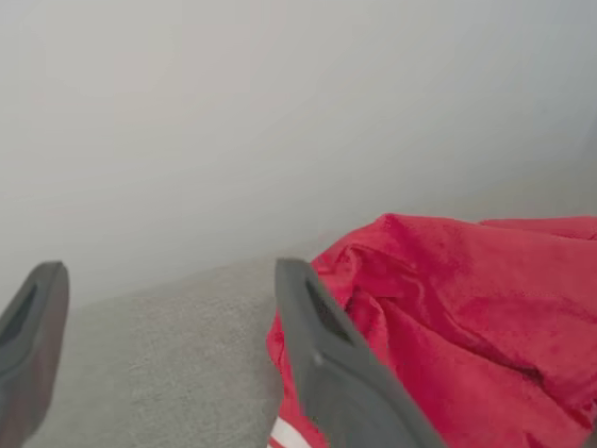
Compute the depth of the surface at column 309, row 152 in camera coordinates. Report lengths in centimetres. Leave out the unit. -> 49.2
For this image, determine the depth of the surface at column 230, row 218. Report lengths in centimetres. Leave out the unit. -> 49.6
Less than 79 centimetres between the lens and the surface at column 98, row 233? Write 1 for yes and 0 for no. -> 1
